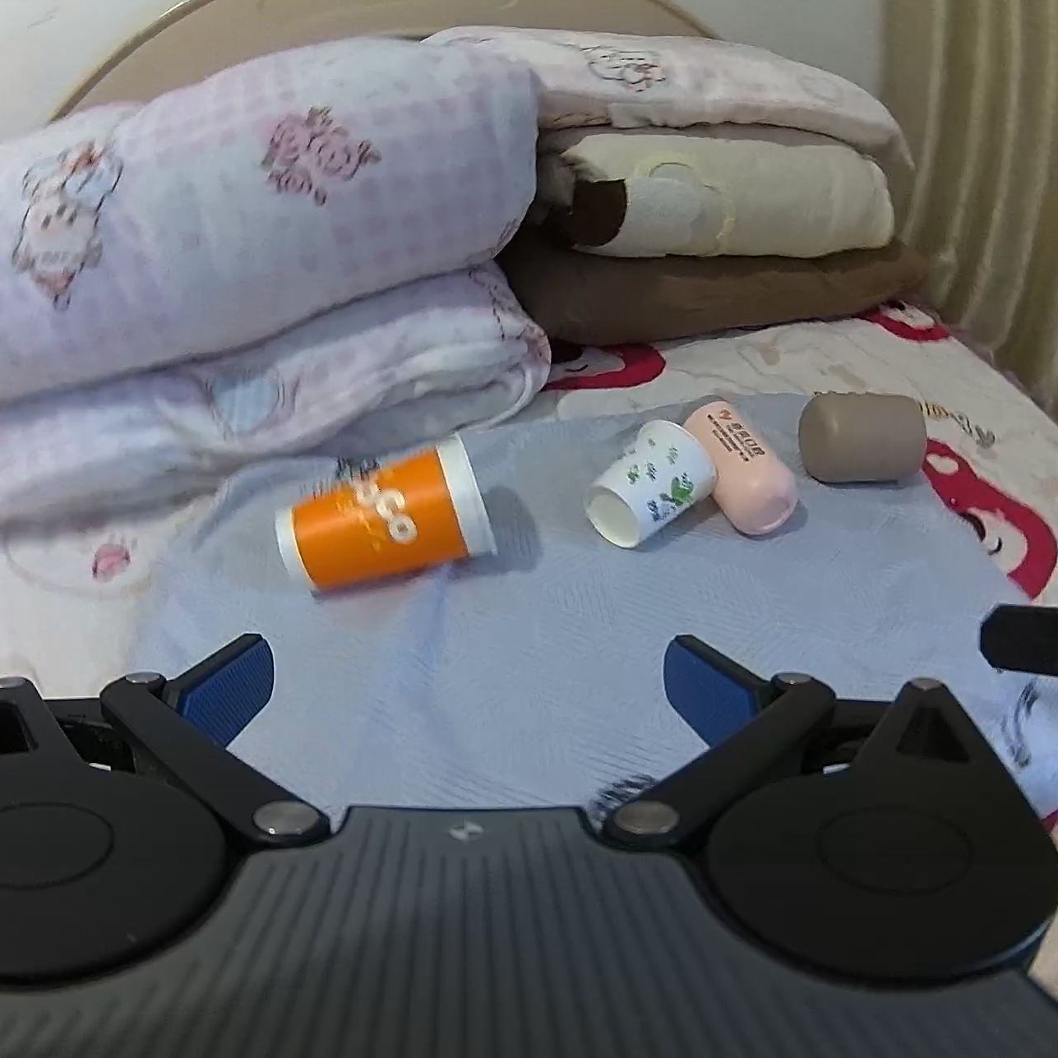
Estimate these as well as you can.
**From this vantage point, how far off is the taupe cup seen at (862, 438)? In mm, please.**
Roughly 421 mm.

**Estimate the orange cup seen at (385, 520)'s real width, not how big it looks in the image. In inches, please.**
Roughly 2.8 in.

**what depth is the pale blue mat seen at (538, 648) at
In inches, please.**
Roughly 14.7 in.

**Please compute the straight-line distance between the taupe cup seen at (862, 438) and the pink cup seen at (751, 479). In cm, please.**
Roughly 12.7 cm.

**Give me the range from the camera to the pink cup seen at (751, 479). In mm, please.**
Roughly 402 mm.

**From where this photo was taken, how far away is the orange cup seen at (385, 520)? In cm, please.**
Roughly 38.4 cm.

